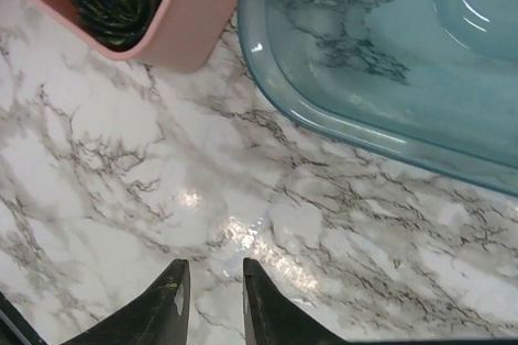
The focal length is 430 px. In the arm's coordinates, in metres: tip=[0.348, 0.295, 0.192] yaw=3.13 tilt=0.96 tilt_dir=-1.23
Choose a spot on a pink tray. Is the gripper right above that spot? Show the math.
Pink tray: pixel (197, 8)
Where the gripper would land: (332, 238)
Offset right in the image ≈ -0.075 m
Offset up in the image ≈ 0.157 m
Image right, in the arm's axes = (cos(yaw), sin(yaw)) = (cos(3.13), sin(3.13)) = (-1.000, 0.012)
Image up, in the arm's axes = (-sin(yaw), cos(yaw)) = (-0.012, -1.000)
Move = offset right * image right + offset up * image up = -0.075 * (-1.000, 0.012) + 0.157 * (-0.012, -1.000) = (0.073, -0.158) m
Goal = tip + move = (0.348, 0.295) + (0.073, -0.158) = (0.421, 0.137) m
Length of the move = sqrt(0.073^2 + (-0.158)^2) = 0.174 m
Lined up (within 0.02 m)? 0.174 >= 0.02, so no
